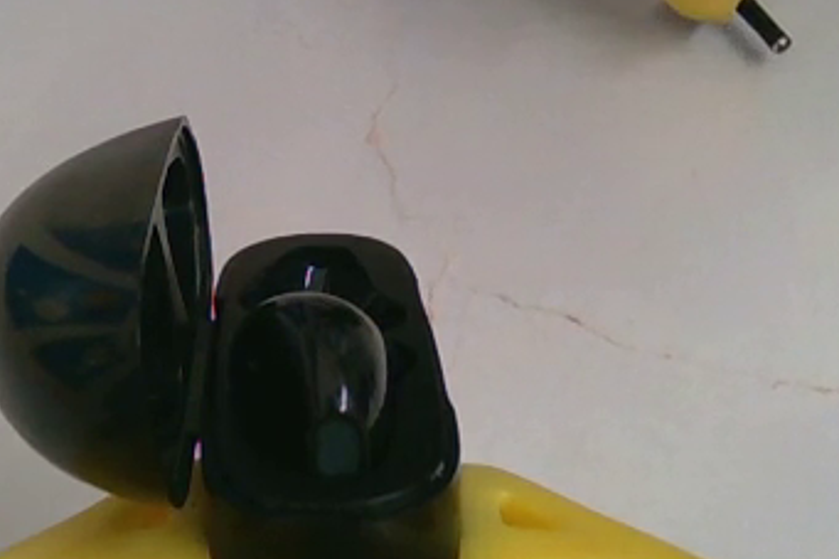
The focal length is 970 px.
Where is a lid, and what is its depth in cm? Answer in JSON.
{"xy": [92, 277], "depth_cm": 7.5}
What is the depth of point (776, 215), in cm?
25.3
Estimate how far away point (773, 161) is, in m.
0.264
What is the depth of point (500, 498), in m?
0.079
